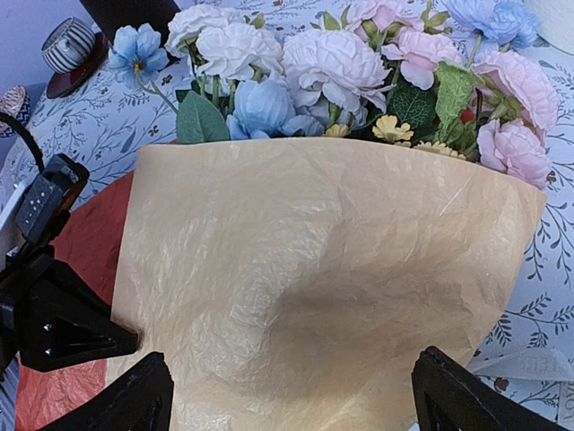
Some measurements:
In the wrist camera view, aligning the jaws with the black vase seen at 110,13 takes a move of 19.7 cm to the left and 18.2 cm up.
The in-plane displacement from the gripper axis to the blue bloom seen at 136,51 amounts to 14.2 cm to the left and 12.5 cm up.
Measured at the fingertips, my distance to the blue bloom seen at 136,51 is 28.5 cm.
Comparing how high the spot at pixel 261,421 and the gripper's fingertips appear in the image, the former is lower.
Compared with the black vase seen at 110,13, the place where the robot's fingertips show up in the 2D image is lower.
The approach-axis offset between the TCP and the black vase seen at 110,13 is 25.7 cm.
